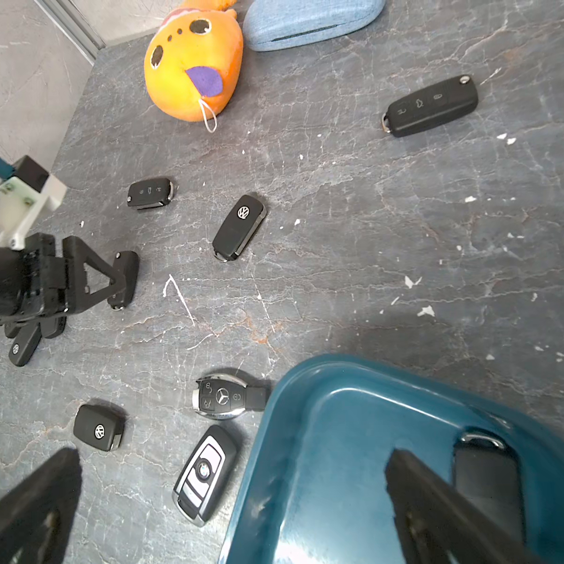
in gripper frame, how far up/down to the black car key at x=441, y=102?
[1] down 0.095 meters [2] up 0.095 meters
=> 2
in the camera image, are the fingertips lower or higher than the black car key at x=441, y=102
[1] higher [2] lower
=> 2
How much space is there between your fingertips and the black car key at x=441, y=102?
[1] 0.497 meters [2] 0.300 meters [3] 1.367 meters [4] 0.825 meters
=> 2
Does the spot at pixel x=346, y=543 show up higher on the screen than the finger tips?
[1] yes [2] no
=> 2
